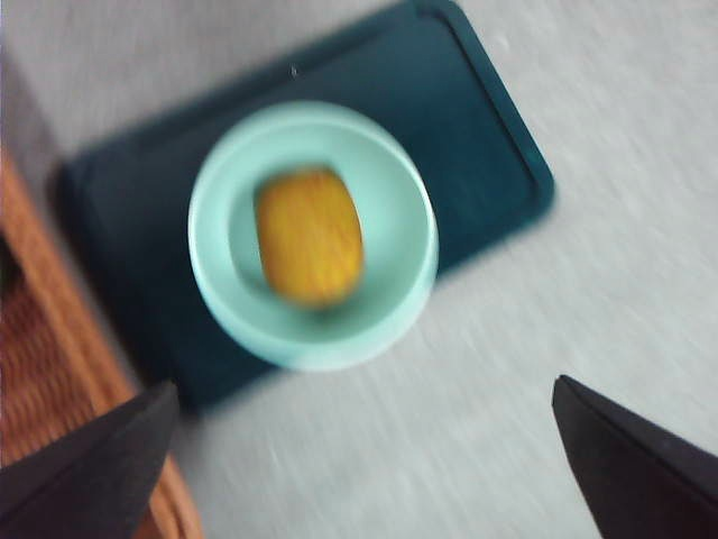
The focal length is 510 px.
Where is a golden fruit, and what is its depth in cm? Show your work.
Position in the image: (309, 236)
Edges: (300, 167), (320, 307)
Apparent size = √((320 - 300)² + (307 - 167)²) = 141 px
Real size ≈ 7.8 cm
Depth = focal length · real size / apparent size = 510 · 7.8 / 141 = 28.2 cm
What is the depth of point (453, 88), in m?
0.334
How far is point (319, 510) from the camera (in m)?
0.297
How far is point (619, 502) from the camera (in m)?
0.095
